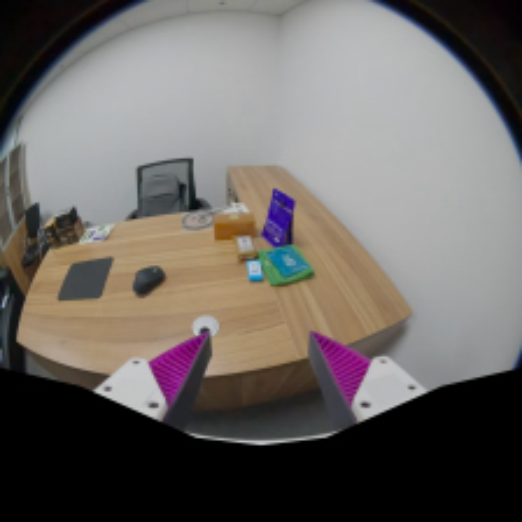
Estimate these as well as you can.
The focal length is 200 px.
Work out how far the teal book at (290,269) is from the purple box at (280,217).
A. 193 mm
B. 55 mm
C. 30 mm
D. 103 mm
A.
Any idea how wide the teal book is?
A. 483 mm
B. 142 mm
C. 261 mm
B.
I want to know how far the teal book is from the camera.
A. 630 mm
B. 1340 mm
A.
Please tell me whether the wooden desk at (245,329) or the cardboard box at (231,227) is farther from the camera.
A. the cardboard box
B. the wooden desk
A.
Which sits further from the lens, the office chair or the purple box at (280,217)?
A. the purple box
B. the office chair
B.
